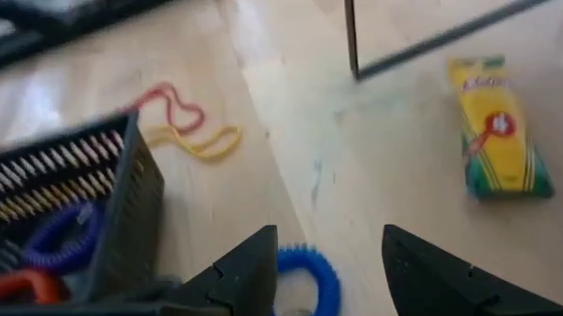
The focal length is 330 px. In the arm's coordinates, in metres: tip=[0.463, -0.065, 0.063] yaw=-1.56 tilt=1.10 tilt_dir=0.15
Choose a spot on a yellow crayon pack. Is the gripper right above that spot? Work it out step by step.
Yellow crayon pack: pixel (507, 172)
Going straight down, the gripper lands at: (351, 299)
Error right in the picture ≈ 0.080 m
Error up in the picture ≈ 0.045 m
Picture right, in the arm's axes = (cos(yaw), sin(yaw)) = (cos(-1.56), sin(-1.56)) = (0.011, -1.000)
Picture up, in the arm's axes = (-sin(yaw), cos(yaw)) = (1.000, 0.011)
Move = error right × picture right + error up × picture up = 0.080 × (0.011, -1.000) + 0.045 × (1.000, 0.011) = (0.046, -0.080) m
Goal = tip + move = (0.463, -0.065) + (0.046, -0.080) = (0.509, -0.145) m
Distance to move = √(0.046² + (-0.080)²) = 0.092 m
Lined up (within 0.02 m)? 0.092 ≥ 0.02, so no
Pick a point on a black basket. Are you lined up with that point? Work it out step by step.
Black basket: pixel (127, 244)
Going straight down, the gripper lands at: (351, 299)
Error right in the picture ≈ -0.095 m
Error up in the picture ≈ 0.018 m
Picture right, in the arm's axes = (cos(yaw), sin(yaw)) = (cos(-1.56), sin(-1.56)) = (0.011, -1.000)
Picture up, in the arm's axes = (-sin(yaw), cos(yaw)) = (1.000, 0.011)
Move = error right × picture right + error up × picture up = -0.095 × (0.011, -1.000) + 0.018 × (1.000, 0.011) = (0.017, 0.095) m
Goal = tip + move = (0.463, -0.065) + (0.017, 0.095) = (0.480, 0.030) m
Distance to move = √(0.017² + 0.095²) = 0.097 m
Lined up (within 0.02 m)? 0.097 ≥ 0.02, so no
